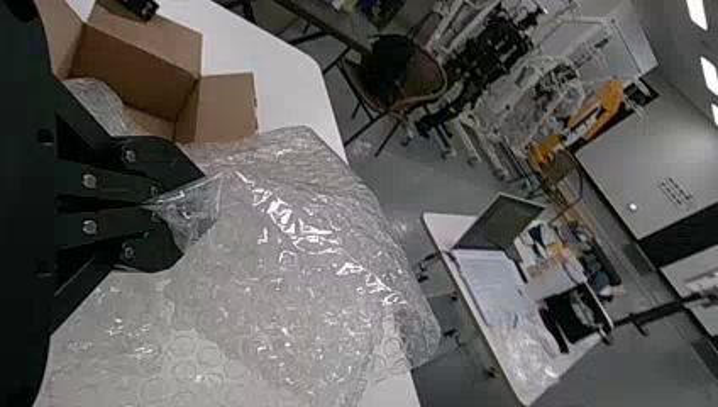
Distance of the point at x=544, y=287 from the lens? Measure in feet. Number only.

3.8

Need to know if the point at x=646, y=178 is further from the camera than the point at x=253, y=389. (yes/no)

yes

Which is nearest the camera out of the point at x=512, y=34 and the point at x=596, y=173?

point at x=512, y=34

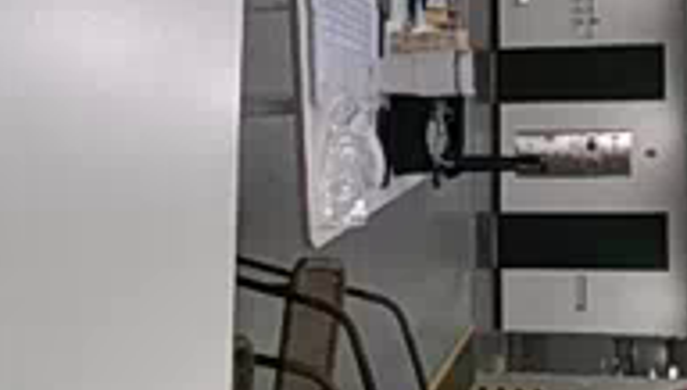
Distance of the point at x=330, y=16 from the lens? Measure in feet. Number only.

4.1

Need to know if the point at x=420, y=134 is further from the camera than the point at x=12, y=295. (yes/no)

yes

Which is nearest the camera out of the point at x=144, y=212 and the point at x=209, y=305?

point at x=144, y=212

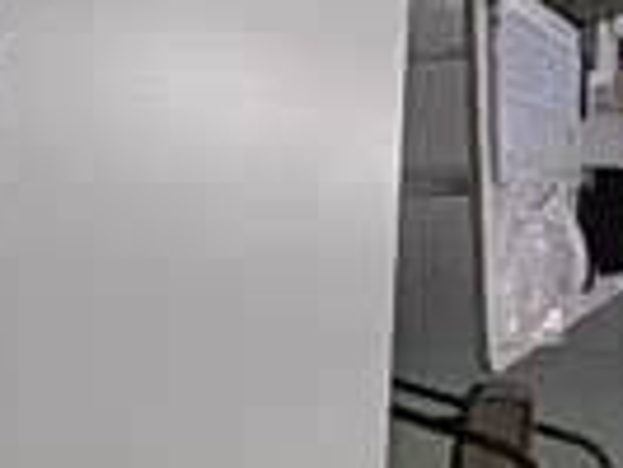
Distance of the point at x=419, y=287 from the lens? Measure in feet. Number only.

9.6

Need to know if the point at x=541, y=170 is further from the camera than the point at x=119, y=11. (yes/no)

yes

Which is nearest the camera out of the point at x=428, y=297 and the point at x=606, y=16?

point at x=606, y=16

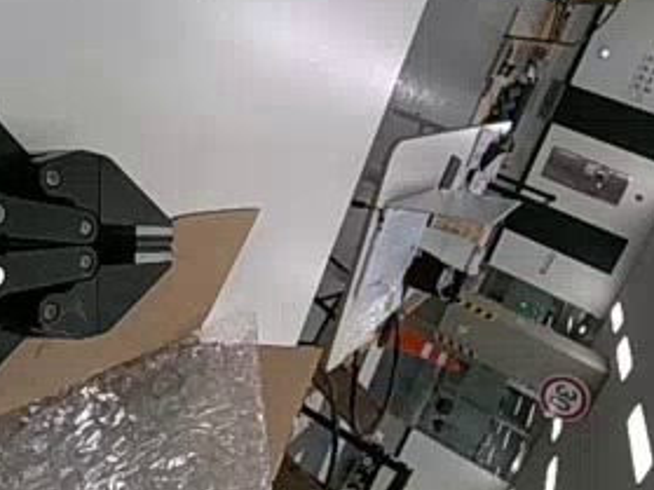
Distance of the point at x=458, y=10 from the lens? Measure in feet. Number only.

10.1

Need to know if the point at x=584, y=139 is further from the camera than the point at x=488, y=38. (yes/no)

yes

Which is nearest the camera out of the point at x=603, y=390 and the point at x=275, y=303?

point at x=275, y=303

